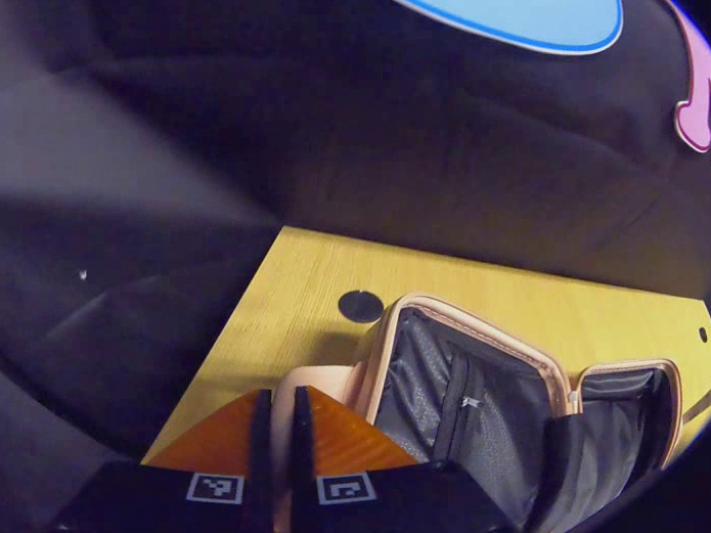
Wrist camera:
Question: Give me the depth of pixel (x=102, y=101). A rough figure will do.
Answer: 20 cm

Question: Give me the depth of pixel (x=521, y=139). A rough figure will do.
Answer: 26 cm

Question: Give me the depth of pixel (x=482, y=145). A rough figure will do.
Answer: 27 cm

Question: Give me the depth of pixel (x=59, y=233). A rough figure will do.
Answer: 24 cm

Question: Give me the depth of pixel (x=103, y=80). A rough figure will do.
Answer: 19 cm

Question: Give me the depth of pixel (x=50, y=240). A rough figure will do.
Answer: 24 cm

